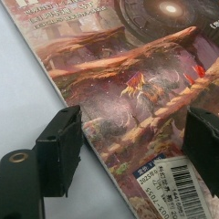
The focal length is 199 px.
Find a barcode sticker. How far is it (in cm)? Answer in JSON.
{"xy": [186, 187], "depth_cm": 8.5}
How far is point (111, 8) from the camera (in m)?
0.161
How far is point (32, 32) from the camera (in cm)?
14.2
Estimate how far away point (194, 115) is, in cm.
8.2
